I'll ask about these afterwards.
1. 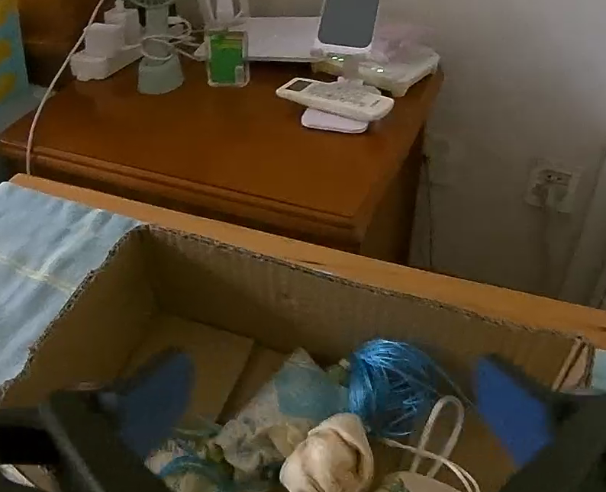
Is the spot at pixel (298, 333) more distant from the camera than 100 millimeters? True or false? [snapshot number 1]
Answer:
True.
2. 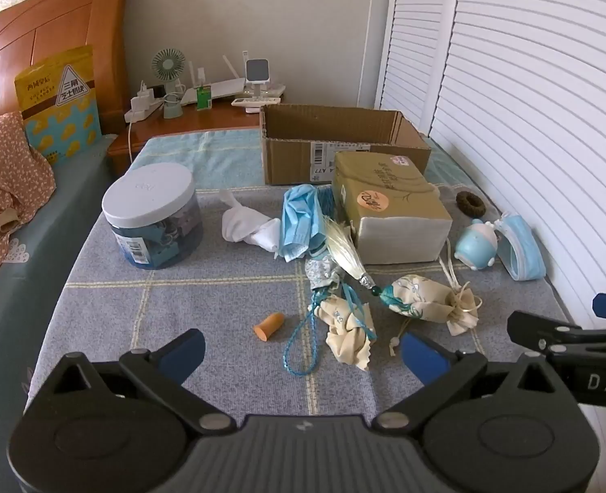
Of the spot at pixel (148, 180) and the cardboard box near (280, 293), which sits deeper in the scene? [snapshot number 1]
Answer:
The spot at pixel (148, 180).
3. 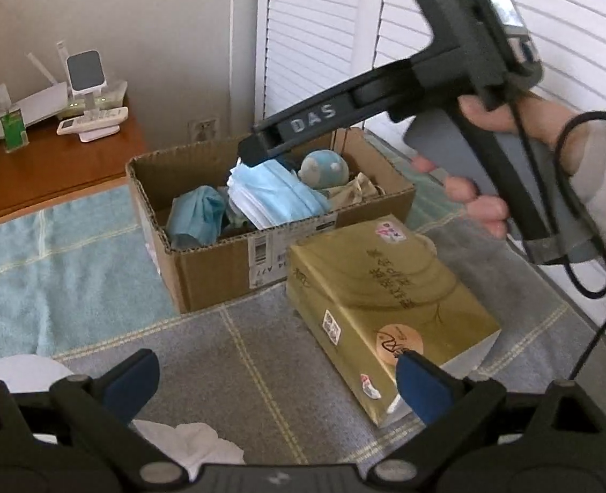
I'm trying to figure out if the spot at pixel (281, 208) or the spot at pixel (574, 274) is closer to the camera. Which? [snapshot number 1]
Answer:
The spot at pixel (281, 208).
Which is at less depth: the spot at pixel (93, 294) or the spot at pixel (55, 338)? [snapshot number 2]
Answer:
The spot at pixel (55, 338).
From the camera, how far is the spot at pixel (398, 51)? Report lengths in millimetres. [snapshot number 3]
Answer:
Roughly 490 millimeters.
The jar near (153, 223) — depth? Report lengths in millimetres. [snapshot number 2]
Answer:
Roughly 250 millimeters.
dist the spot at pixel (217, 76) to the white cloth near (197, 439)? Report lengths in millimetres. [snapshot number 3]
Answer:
Roughly 943 millimeters.
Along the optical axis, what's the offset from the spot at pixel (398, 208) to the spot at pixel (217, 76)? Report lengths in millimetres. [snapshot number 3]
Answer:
Roughly 602 millimeters.
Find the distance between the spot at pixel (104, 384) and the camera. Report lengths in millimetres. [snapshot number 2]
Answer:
Roughly 63 millimeters.
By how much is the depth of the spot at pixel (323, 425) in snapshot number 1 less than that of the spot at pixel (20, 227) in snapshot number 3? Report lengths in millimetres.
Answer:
131 millimeters.
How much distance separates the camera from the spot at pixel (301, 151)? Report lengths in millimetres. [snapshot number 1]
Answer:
Roughly 594 millimeters.
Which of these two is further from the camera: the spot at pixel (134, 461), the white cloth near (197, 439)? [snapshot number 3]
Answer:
The white cloth near (197, 439).
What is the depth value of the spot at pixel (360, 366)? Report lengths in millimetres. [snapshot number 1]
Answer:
Roughly 260 millimeters.
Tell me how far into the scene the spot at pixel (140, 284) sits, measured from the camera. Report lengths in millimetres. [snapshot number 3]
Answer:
Roughly 322 millimeters.
